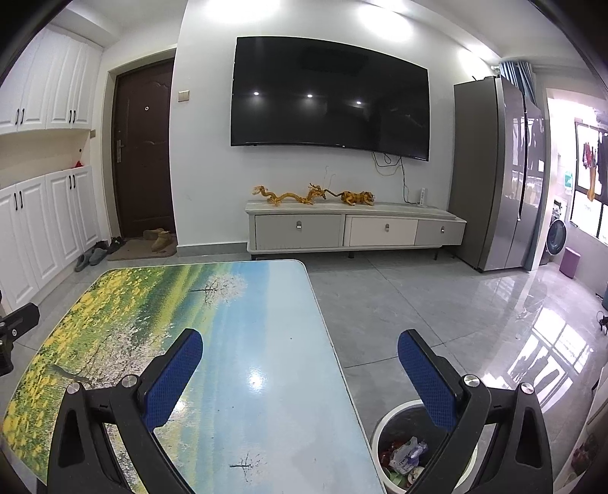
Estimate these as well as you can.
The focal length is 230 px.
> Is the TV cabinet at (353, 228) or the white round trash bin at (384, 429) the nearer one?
The white round trash bin
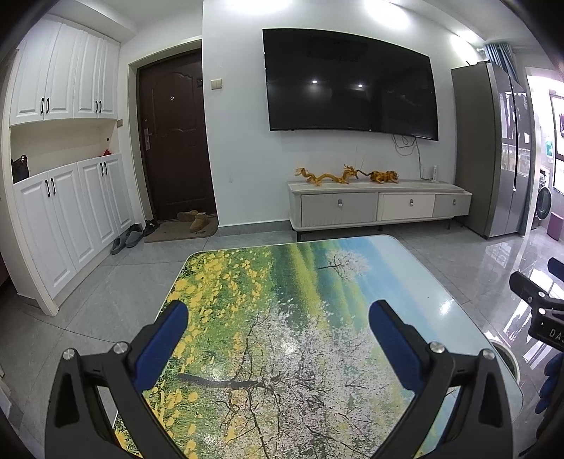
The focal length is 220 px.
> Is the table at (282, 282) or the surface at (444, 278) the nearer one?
The table at (282, 282)
